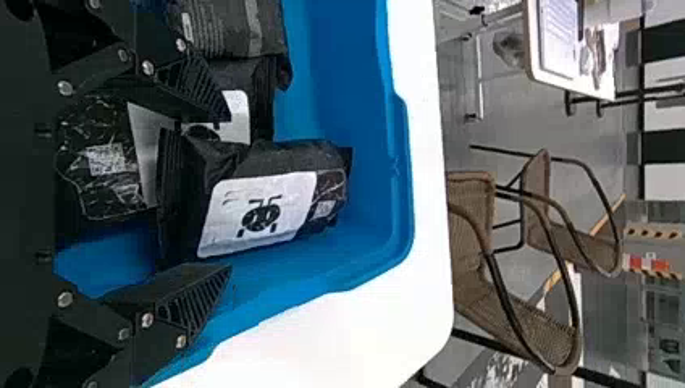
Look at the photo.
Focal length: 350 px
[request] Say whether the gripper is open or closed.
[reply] It is open.
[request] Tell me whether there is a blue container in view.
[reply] Yes, there is a blue container in view.
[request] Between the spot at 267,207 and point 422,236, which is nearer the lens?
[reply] spot at 267,207
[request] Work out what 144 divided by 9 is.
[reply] 144 divided by 9 is 16.
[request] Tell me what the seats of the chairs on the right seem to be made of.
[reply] They seem to be made of woven wicker or rattan.
